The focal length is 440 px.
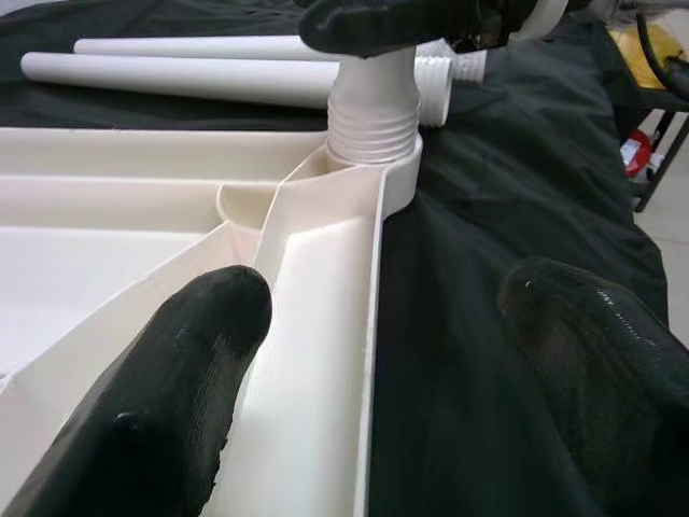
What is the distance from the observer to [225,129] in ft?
0.988

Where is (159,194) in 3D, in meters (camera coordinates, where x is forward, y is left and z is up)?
(0.223, 0.098, 0.032)

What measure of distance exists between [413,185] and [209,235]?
4.45 inches

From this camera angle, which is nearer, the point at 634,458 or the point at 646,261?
the point at 634,458

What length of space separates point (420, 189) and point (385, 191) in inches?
1.63

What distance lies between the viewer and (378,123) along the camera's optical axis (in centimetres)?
21.5

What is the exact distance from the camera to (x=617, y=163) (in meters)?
0.294

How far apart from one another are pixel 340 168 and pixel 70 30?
36.6 cm

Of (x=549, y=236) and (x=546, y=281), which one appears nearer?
(x=546, y=281)

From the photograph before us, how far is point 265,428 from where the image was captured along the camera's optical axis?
14.0cm

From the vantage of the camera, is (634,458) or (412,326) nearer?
(634,458)

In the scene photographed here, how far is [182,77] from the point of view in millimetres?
316

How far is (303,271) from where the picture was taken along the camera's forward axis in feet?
0.638

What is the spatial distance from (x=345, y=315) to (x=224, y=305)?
0.312 ft

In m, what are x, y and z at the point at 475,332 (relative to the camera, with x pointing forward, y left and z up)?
(0.186, -0.053, -0.032)

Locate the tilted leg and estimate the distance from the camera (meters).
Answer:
(370, 113), 0.213 meters

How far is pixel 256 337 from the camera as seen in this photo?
0.094 m

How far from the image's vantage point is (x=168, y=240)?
22.3 cm
